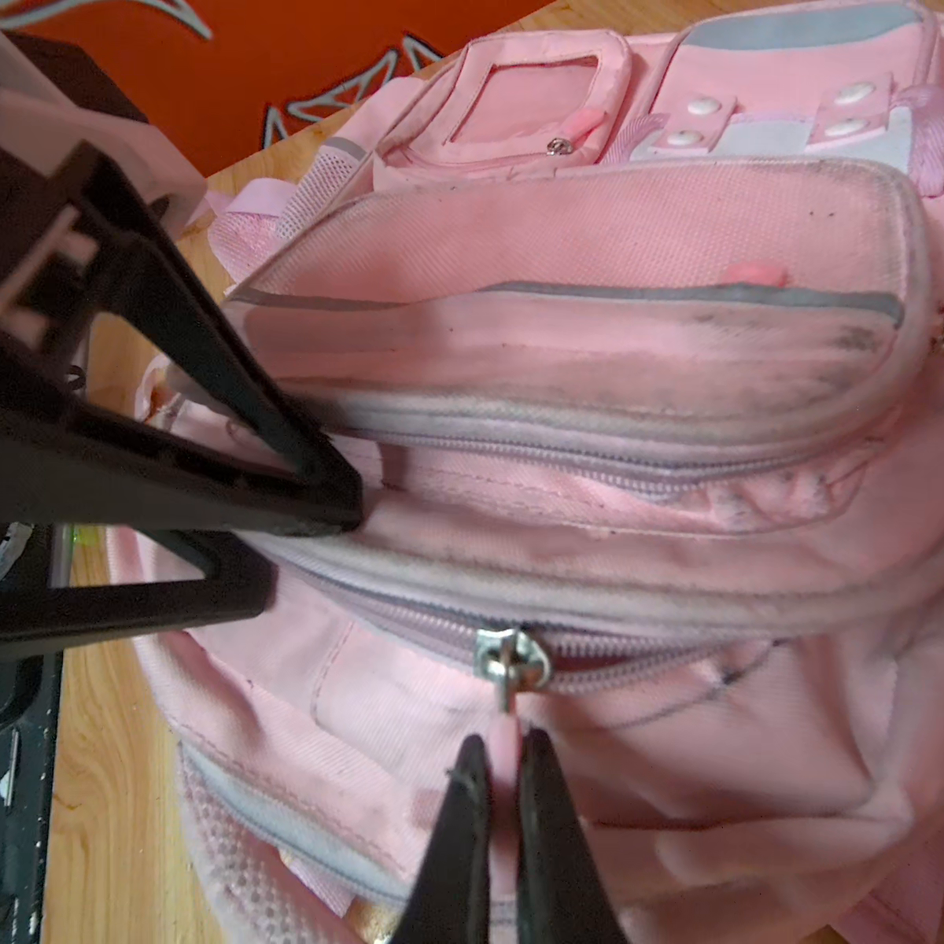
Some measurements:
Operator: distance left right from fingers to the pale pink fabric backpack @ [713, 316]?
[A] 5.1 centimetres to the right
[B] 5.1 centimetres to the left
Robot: [A]
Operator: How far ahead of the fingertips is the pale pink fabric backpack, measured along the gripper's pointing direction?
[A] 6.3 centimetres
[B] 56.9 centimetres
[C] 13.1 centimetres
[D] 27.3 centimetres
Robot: [A]
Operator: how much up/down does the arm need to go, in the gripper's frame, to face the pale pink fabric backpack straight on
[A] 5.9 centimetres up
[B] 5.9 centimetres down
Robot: [A]
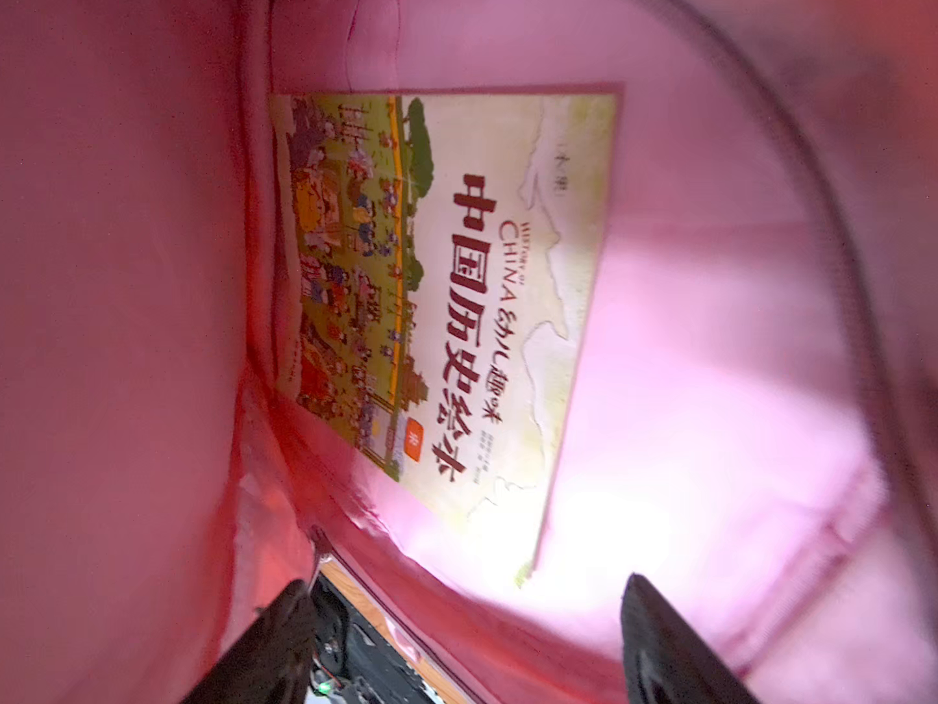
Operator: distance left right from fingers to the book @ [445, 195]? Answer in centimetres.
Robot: 0.6 centimetres to the left
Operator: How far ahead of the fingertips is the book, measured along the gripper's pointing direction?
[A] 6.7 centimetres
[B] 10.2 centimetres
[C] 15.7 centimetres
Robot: [B]
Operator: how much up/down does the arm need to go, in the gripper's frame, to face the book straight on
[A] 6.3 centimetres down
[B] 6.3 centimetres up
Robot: [B]
